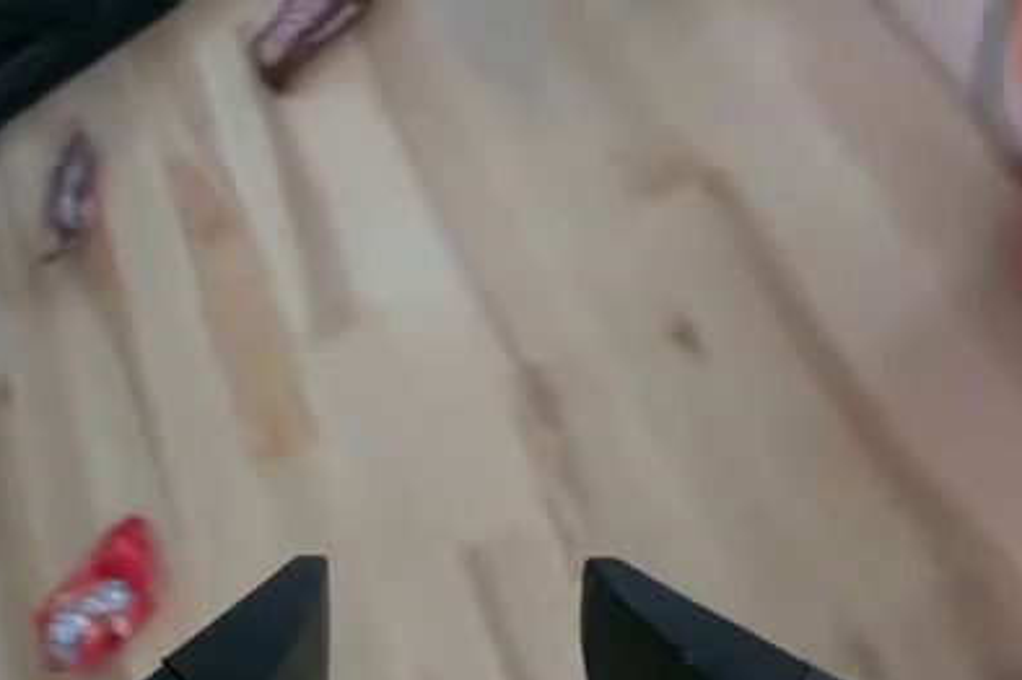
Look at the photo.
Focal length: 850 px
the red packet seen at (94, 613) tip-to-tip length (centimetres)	7.7
